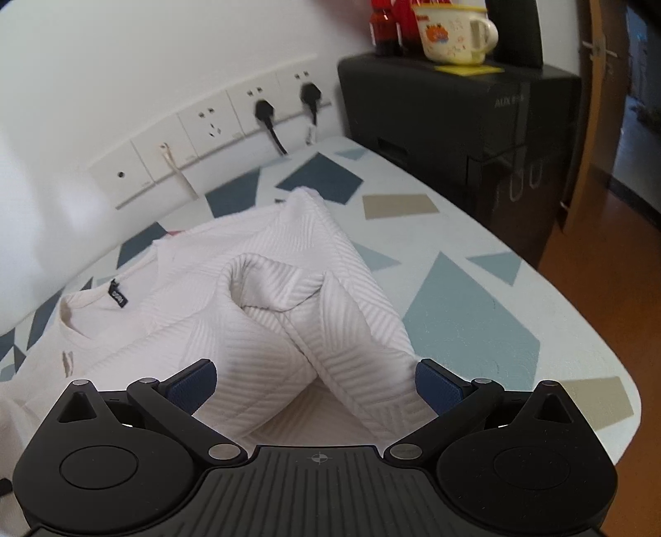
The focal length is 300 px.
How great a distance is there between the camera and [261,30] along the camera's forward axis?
371mm

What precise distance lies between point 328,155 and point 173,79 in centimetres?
29.2

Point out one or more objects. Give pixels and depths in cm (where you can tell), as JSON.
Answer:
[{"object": "folded-in sleeve", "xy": [281, 298], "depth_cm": 25.5}, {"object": "black box", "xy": [462, 115], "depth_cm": 27.6}, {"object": "table", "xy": [474, 313], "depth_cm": 25.0}, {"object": "printed cream mug", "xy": [454, 32]}]

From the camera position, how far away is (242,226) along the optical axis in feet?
1.27

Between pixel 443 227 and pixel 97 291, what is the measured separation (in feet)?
1.64

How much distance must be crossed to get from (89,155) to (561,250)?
5.199ft

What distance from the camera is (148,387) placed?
0.08 metres

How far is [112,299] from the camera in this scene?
39.1 cm

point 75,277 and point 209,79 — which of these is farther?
point 75,277

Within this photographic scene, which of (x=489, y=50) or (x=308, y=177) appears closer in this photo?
(x=489, y=50)

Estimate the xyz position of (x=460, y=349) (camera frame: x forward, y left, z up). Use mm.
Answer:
(234, -120, -50)

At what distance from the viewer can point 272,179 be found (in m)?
0.48

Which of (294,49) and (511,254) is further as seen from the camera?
(294,49)

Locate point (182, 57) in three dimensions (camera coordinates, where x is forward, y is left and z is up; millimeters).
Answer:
(355, 207, 364)

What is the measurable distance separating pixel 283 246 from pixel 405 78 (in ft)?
0.88

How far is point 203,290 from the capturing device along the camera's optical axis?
0.33 meters

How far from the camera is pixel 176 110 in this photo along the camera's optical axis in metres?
0.41

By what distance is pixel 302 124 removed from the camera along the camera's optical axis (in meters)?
0.51
